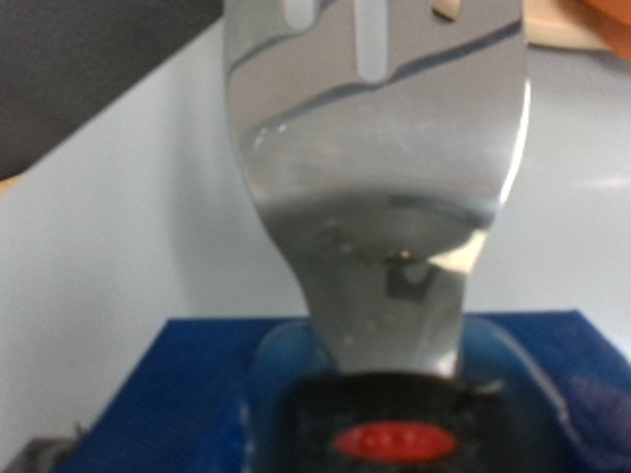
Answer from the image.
Question: From the viewpoint of this shot, is point (574, 241) under 10 centimetres away? Yes or no?
Answer: no

Question: How far would I have to move to get from point (545, 233) to point (26, 180) in a straight line (cm)?
Answer: approx. 14.6 centimetres

Question: Checking: how far is point (574, 241) from point (606, 95) (cm)?
Answer: approx. 4.4 centimetres

